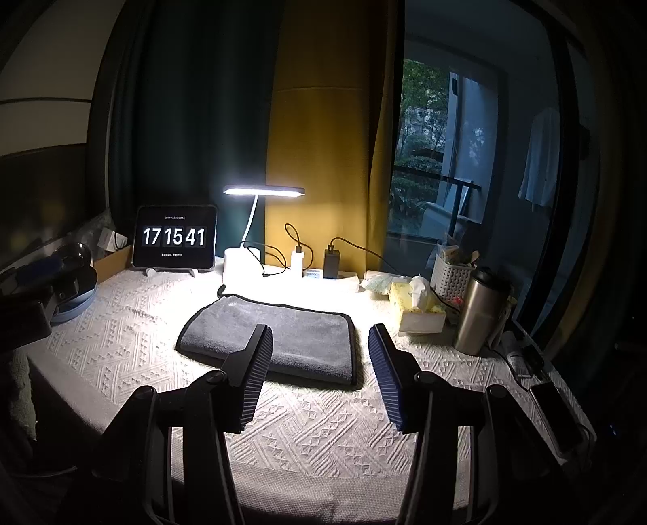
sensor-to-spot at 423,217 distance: 263.9 cm.
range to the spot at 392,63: 39.8 cm.
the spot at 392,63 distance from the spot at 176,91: 58.0 cm.
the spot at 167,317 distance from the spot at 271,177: 41.2 cm.
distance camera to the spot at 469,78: 170.5 cm.
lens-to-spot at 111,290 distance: 45.2 cm.
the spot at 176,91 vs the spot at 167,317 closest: The spot at 167,317.
